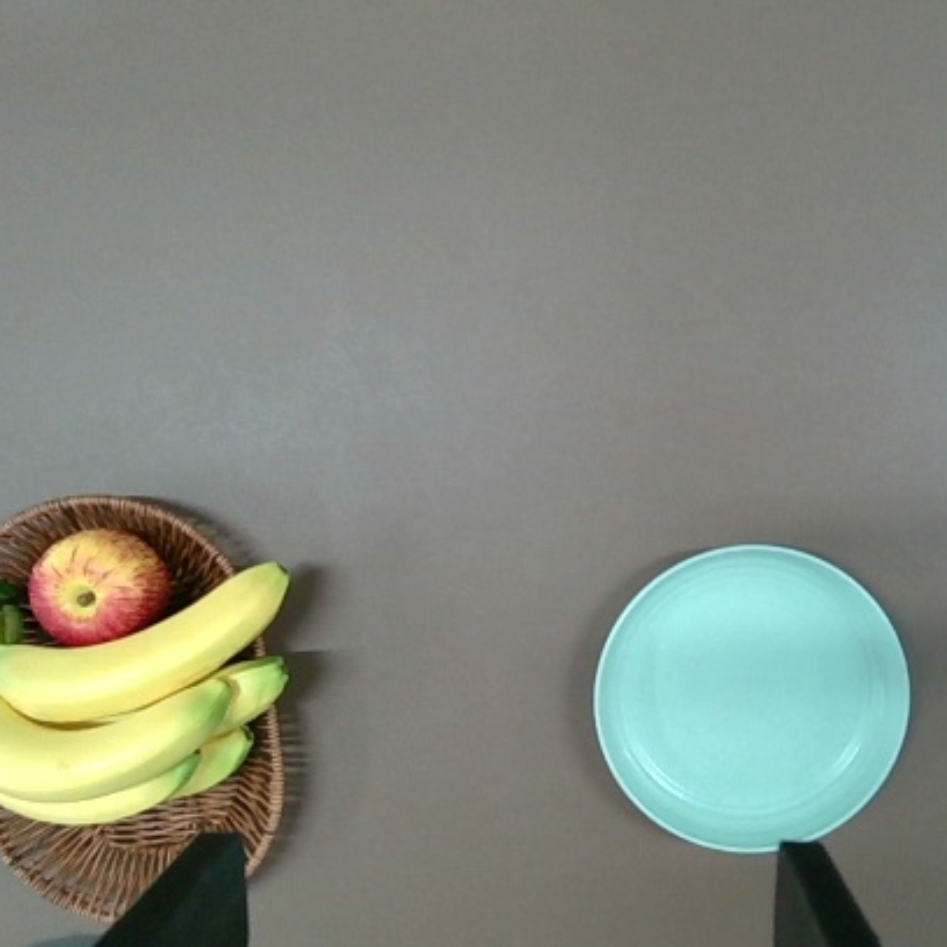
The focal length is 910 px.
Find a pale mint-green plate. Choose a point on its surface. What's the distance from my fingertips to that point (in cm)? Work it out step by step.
Where the fingertips would meet: at (513, 890), depth ≈ 16.4 cm
Pale mint-green plate: at (752, 680), depth ≈ 58.9 cm
Ahead = object depth − fingertip depth = 58.9 − 16.4 = 42.5 cm
Right of the fingertips ≈ 12.9 cm
Down from the fingertips ≈ 2.3 cm
Distance = √(ahead² + right² + down²) = √(42.5² + 12.9² + 2.3²) = 44.5 cm
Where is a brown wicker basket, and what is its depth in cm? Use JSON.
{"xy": [89, 871], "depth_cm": 59.3}
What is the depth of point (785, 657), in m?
0.59
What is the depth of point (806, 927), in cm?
12.9
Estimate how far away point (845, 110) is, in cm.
55.8
